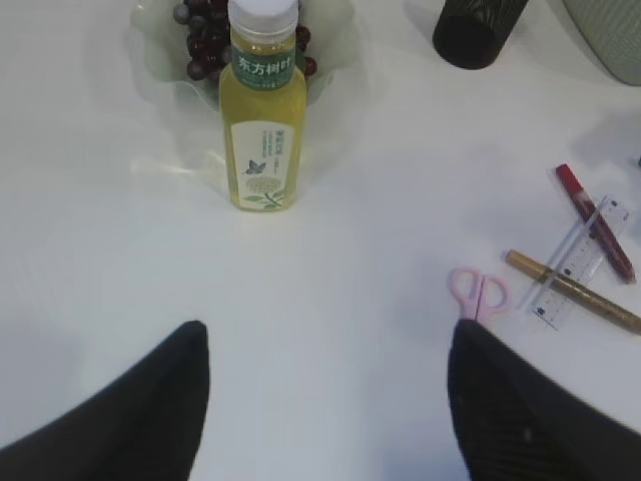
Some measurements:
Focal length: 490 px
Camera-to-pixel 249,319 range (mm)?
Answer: around 401 millimeters
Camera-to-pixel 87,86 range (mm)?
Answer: around 492 millimeters
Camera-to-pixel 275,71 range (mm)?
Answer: around 311 millimeters
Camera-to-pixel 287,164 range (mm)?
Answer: around 385 millimeters
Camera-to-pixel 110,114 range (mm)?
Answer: around 479 millimeters
